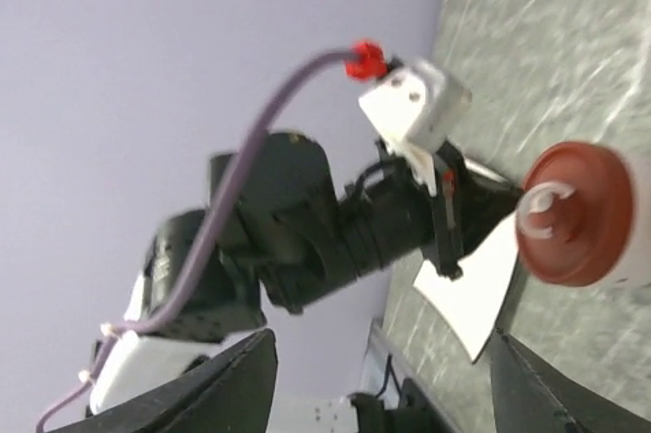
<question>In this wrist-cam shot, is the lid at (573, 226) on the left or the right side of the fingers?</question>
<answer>Right</answer>
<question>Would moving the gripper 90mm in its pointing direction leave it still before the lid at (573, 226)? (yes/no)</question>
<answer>Yes</answer>
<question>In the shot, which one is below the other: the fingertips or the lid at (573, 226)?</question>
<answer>The fingertips</answer>
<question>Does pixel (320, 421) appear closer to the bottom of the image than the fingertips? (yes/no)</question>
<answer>Yes</answer>
